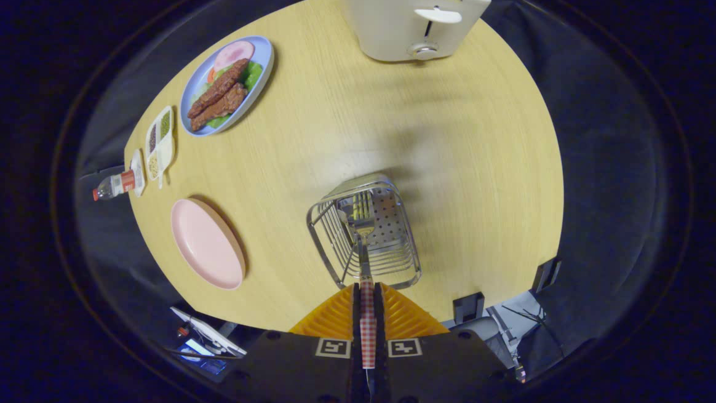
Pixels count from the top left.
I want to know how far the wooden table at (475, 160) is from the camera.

0.209 m

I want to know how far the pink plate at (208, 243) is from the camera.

0.296 m

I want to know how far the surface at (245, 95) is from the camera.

0.192 m

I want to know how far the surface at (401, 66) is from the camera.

0.185 m

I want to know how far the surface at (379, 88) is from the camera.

0.198 m

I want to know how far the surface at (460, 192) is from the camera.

0.223 m

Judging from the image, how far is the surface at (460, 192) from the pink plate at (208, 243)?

0.442 m

